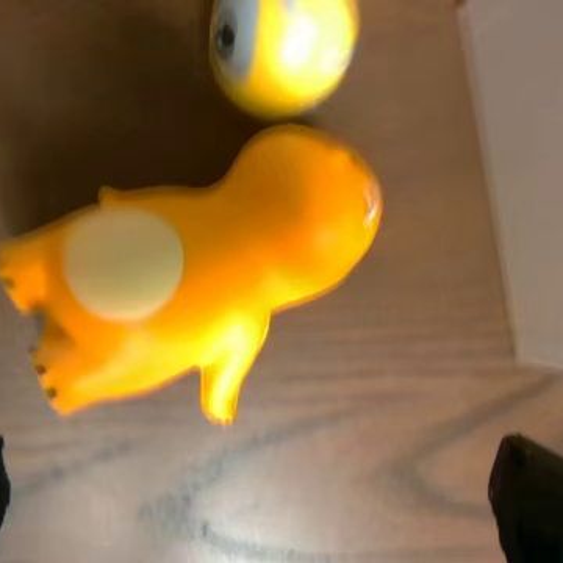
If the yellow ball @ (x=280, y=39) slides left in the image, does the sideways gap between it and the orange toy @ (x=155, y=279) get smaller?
yes
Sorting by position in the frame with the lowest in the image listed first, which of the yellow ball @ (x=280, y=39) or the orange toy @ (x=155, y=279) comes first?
the orange toy
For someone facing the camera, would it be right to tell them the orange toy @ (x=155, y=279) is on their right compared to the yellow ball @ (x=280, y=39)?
yes
